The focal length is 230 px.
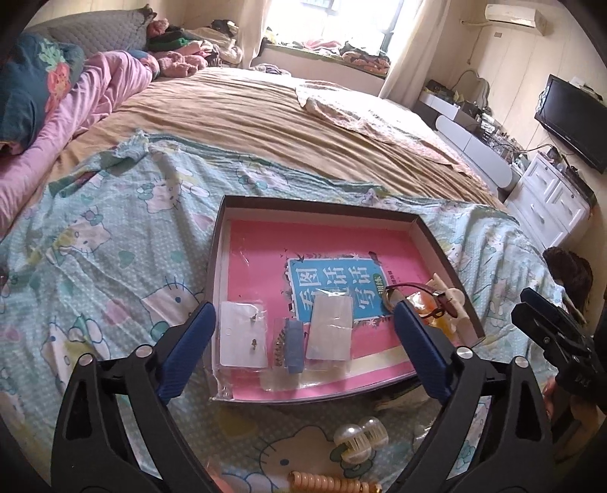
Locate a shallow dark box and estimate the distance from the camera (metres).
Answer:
(216,243), 0.228 metres

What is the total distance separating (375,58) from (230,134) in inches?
102.33

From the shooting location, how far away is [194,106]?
0.584m

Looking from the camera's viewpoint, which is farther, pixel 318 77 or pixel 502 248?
pixel 318 77

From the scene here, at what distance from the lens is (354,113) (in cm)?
78.4

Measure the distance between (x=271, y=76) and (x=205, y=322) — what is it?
1493mm

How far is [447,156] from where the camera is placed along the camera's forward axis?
801mm

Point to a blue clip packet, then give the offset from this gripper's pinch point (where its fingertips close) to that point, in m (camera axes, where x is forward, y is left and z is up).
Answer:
(293, 345), offset (0.040, 0.007, -0.046)

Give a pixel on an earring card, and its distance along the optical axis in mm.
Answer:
[243, 334], 184 mm

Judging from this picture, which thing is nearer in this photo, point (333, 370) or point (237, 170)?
point (333, 370)

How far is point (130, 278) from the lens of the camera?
199mm

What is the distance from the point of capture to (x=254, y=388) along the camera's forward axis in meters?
0.163

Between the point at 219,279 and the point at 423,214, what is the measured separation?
384 mm

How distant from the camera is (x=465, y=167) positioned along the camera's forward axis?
81.2 cm

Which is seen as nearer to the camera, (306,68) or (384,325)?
(384,325)

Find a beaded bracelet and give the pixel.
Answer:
(330, 484)

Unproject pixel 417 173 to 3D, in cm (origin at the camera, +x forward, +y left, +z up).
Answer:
(57.2, -31.7, 19.0)

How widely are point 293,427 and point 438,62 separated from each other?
3.224m

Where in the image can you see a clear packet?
(330, 330)

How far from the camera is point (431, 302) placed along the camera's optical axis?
0.248m

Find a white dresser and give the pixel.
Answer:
(550, 201)

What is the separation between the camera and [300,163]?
449mm

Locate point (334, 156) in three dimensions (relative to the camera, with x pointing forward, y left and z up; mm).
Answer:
(506, -71, 195)
